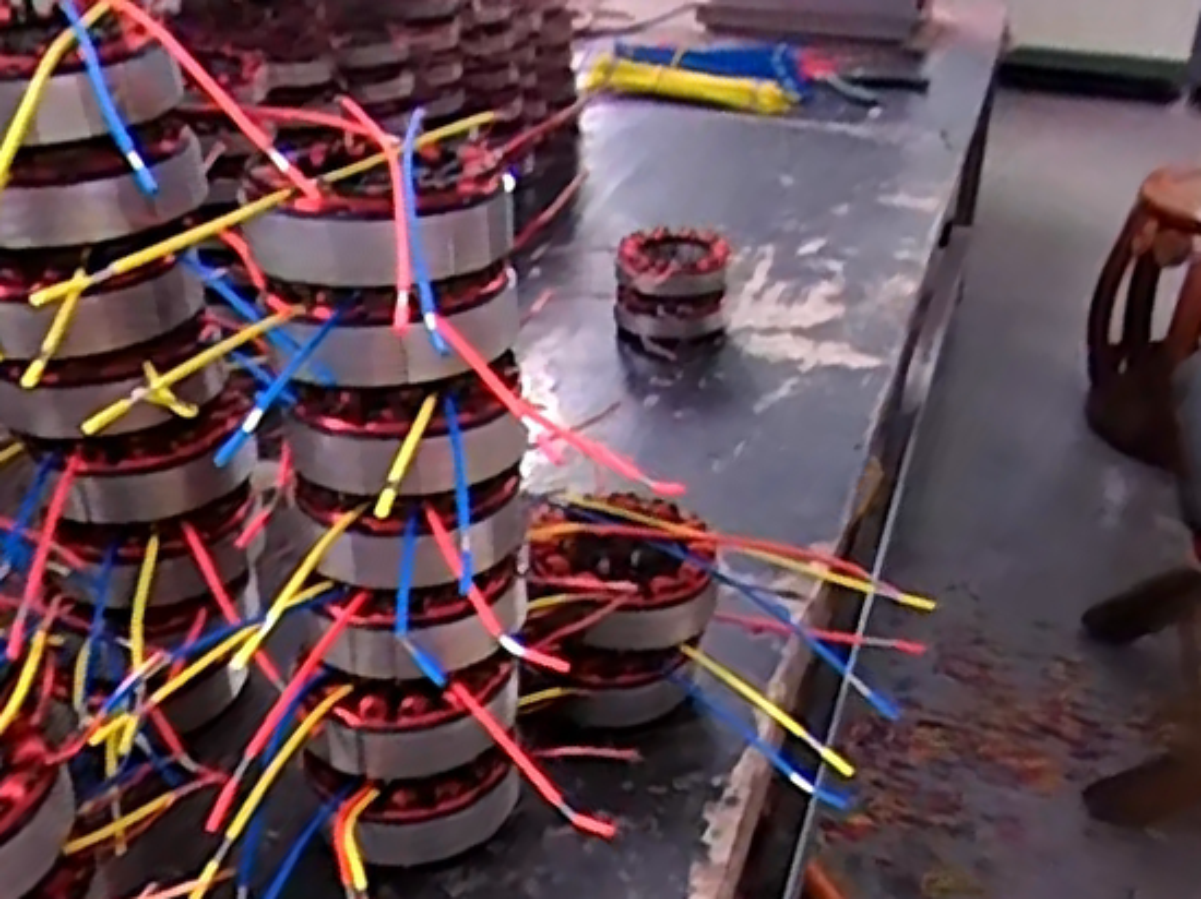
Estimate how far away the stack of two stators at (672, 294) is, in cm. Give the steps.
Endpoints: (669, 226), (669, 347)
Real span: about 9.2 cm
Span in pixels = 347 - 226 = 121 px
Focal length: about 1270 px
Depth = focal length * real span / span in pixels = 1270 * 9.2 / 121 = 96.6 cm
